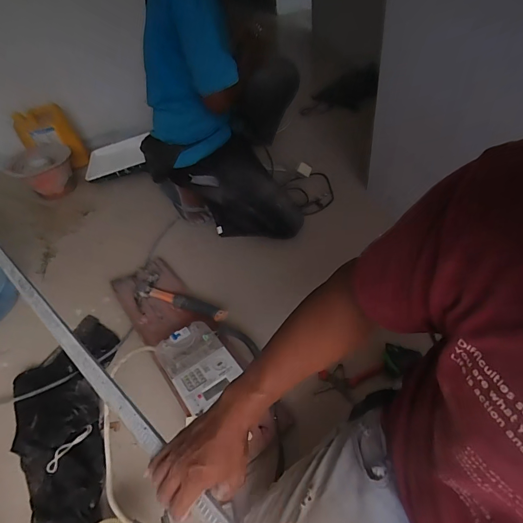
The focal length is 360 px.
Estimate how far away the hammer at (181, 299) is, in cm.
100.2
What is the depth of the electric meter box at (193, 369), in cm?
80.2
